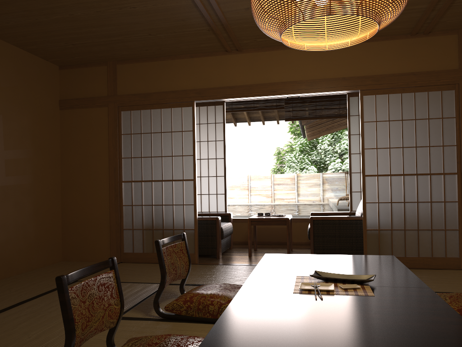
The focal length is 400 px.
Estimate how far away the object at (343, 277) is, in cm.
228.0
